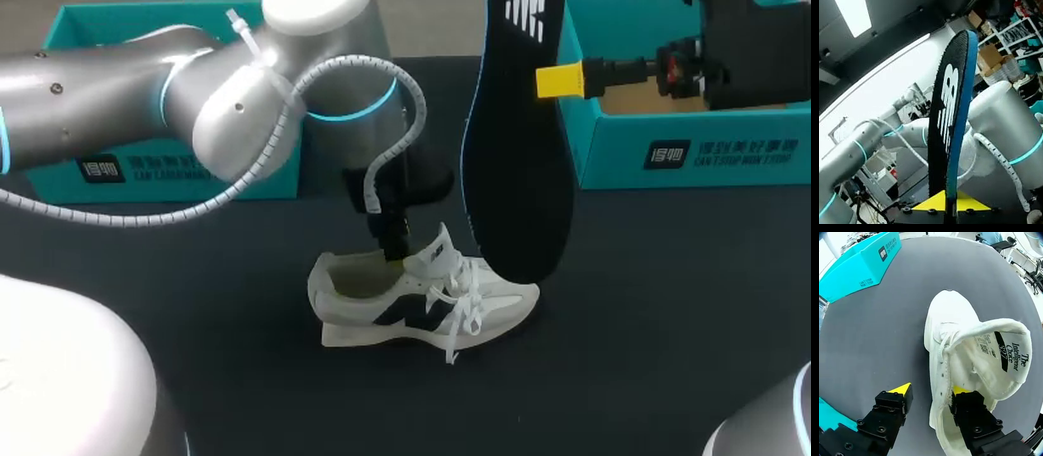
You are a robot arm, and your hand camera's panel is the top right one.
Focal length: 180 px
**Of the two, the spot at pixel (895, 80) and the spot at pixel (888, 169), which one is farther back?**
The spot at pixel (895, 80).

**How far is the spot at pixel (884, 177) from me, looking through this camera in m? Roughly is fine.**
Roughly 2.7 meters.

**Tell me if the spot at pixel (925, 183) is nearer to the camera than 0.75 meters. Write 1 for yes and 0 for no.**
0

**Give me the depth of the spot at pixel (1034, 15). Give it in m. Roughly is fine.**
Roughly 2.5 meters.

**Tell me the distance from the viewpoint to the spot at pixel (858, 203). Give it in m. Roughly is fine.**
Roughly 1.8 meters.

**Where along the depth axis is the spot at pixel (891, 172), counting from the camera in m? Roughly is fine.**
Roughly 3.1 meters.

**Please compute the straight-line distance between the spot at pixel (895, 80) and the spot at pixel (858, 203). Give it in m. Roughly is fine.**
Roughly 3.5 meters.

